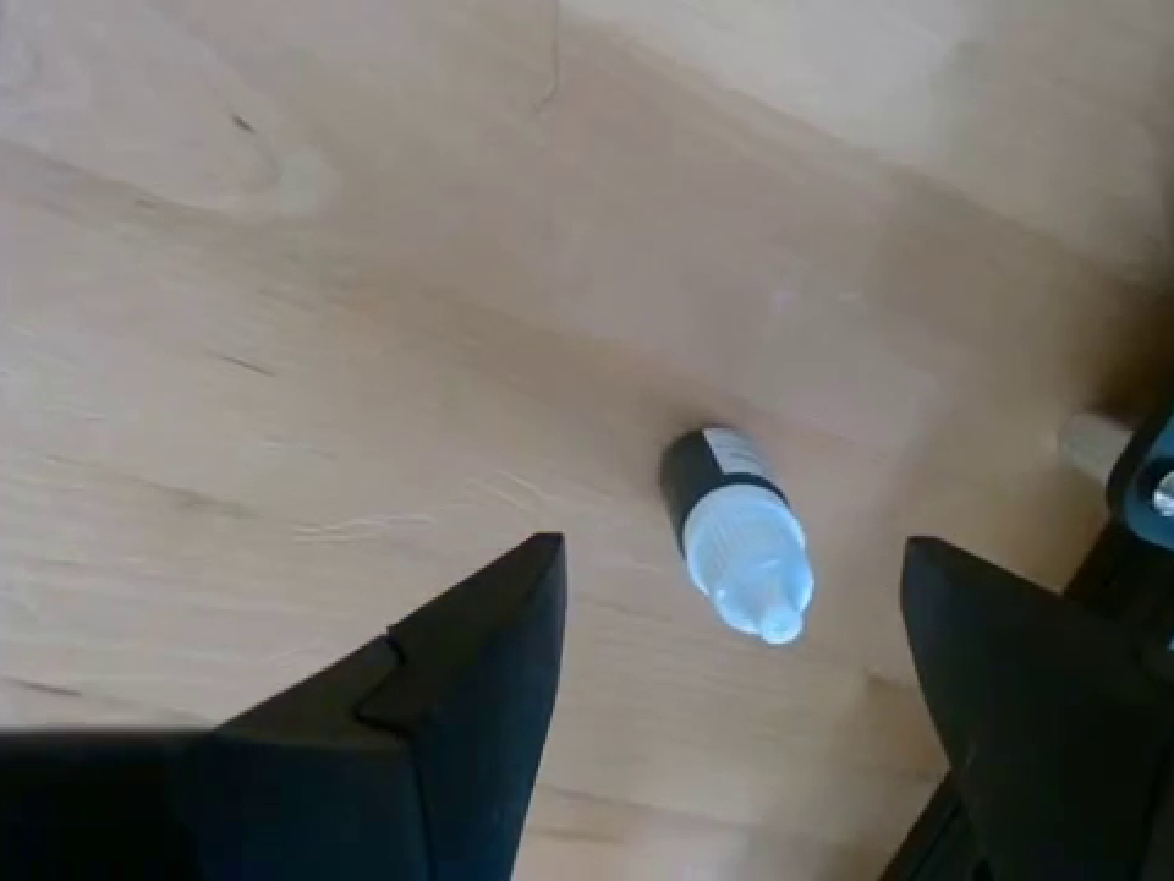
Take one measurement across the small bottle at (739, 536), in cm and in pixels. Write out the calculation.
True size ≈ 1.8 cm
Edge pixels: (684, 555), (797, 517)
Size in pixels = √((797 − 684)² + (555 − 517)²) = 119 px
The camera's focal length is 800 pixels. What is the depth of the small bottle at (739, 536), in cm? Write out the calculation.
Depth = focal length × true size ÷ size in pixels = 800 × 1.8 ÷ 119 = 12.1 cm
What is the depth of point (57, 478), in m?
0.131
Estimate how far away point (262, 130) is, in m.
0.116
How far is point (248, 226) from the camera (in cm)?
12.0
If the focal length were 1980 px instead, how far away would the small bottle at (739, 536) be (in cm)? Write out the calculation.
Depth = focal length × true size ÷ size in pixels = 1980 × 1.8 ÷ 119 = 29.9 cm
